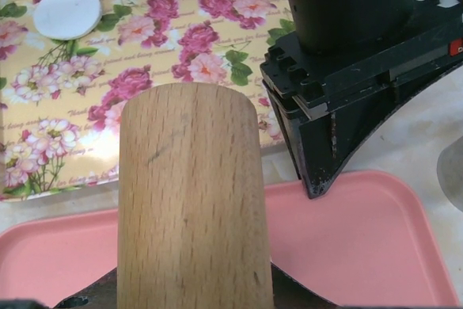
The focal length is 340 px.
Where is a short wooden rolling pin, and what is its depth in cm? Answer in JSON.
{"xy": [195, 291], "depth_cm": 6.5}
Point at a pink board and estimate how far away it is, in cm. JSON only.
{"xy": [354, 243], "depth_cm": 24.2}
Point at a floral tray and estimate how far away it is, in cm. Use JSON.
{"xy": [58, 85], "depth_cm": 28.1}
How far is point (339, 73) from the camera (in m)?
0.160
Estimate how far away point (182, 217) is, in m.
0.068
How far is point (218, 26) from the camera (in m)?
0.302
